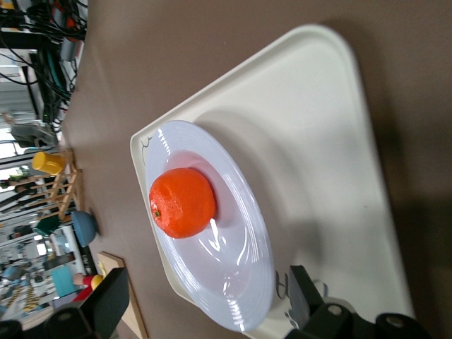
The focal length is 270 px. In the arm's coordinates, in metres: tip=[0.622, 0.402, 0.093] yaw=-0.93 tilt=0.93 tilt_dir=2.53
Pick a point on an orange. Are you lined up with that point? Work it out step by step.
Orange: pixel (181, 193)
Where the gripper would land, going straight down: (300, 221)
Offset right in the image ≈ -0.106 m
Offset up in the image ≈ -0.002 m
Image right, in the arm's axes = (cos(yaw), sin(yaw)) = (cos(-0.93), sin(-0.93)) = (0.598, -0.802)
Image up, in the arm's axes = (-sin(yaw), cos(yaw)) = (0.802, 0.598)
Move = offset right × image right + offset up × image up = -0.106 × (0.598, -0.802) + (-0.002) × (0.802, 0.598) = (-0.065, 0.084) m
Target = tip + move = (0.622, 0.402) + (-0.065, 0.084) = (0.557, 0.486) m
Length of the move = √((-0.065)² + 0.084²) = 0.106 m
Lined up (within 0.02 m)? 0.106 ≥ 0.02, so no
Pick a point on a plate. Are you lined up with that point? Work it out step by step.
Plate: pixel (222, 265)
Where the gripper would land, going straight down: (300, 221)
Offset right in the image ≈ -0.098 m
Offset up in the image ≈ -0.106 m
Image right, in the arm's axes = (cos(yaw), sin(yaw)) = (cos(-0.93), sin(-0.93)) = (0.598, -0.802)
Image up, in the arm's axes = (-sin(yaw), cos(yaw)) = (0.802, 0.598)
Move = offset right × image right + offset up × image up = -0.098 × (0.598, -0.802) + (-0.106) × (0.802, 0.598) = (-0.144, 0.015) m
Target = tip + move = (0.622, 0.402) + (-0.144, 0.015) = (0.478, 0.417) m
Length of the move = √((-0.144)² + 0.015²) = 0.145 m
Lined up (within 0.02 m)? 0.145 ≥ 0.02, so no
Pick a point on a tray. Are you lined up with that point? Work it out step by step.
Tray: pixel (287, 114)
Where the gripper would land, going straight down: (300, 221)
Offset right in the image ≈ -0.018 m
Offset up in the image ≈ 0.081 m
Image right, in the arm's axes = (cos(yaw), sin(yaw)) = (cos(-0.93), sin(-0.93)) = (0.598, -0.802)
Image up, in the arm's axes = (-sin(yaw), cos(yaw)) = (0.802, 0.598)
Move = offset right × image right + offset up × image up = -0.018 × (0.598, -0.802) + 0.081 × (0.802, 0.598) = (0.054, 0.063) m
Target = tip + move = (0.622, 0.402) + (0.054, 0.063) = (0.676, 0.465) m
Length of the move = √(0.054² + 0.063²) = 0.083 m
Lined up (within 0.02 m)? 0.083 ≥ 0.02, so no
